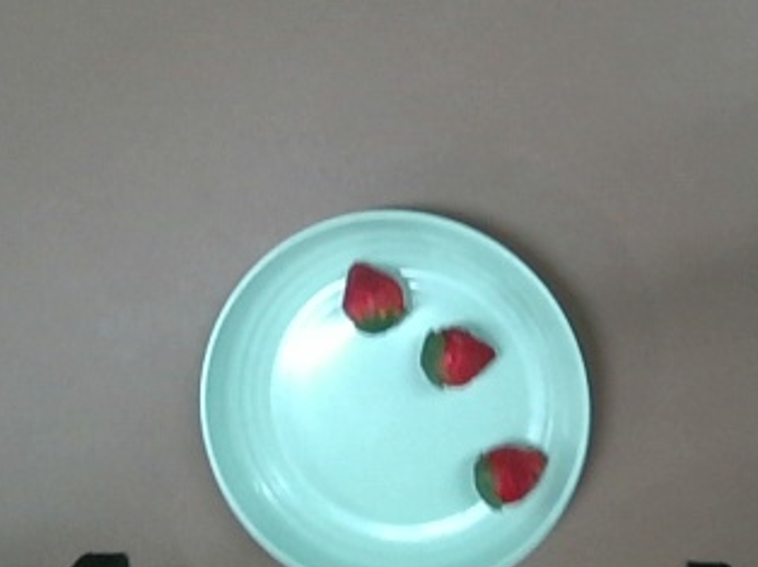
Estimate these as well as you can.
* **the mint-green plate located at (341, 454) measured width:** 20.0 cm
